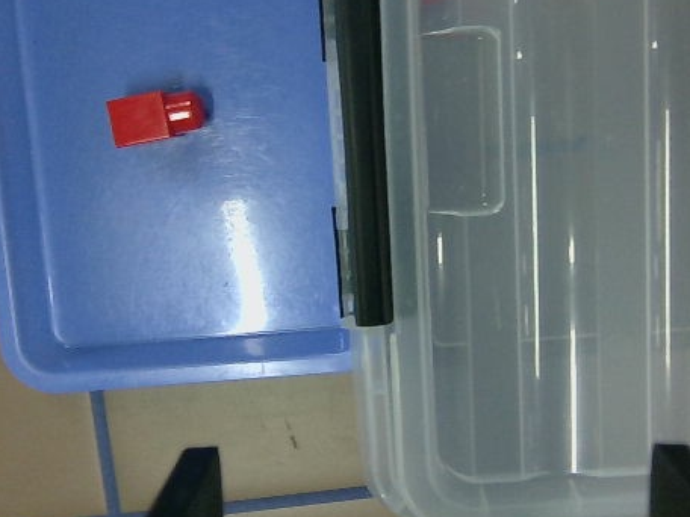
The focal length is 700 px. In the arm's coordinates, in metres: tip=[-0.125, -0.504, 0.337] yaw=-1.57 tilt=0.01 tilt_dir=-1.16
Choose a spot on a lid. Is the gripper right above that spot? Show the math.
Lid: at (164, 262)
Where the gripper would land: (407, 289)
Gap right in the picture ≈ -0.164 m
Gap up in the picture ≈ -0.019 m (measured parallel to the ground, though from here the point appears above the landing spot)
Picture right, in the arm's axes = (cos(yaw), sin(yaw)) = (cos(-1.57), sin(-1.57)) = (0.001, -1.000)
Picture up, in the arm's axes = (-sin(yaw), cos(yaw)) = (1.000, 0.001)
Move = gap right × picture right + gap up × picture up = -0.164 × (0.001, -1.000) + (-0.019) × (1.000, 0.001) = (-0.019, 0.164) m
New position = tip + move = (-0.125, -0.504) + (-0.019, 0.164) = (-0.144, -0.340) m
Distance to move = √((-0.019)² + 0.164²) = 0.165 m
Lined up (within 0.02 m)? 0.165 ≥ 0.02, so no
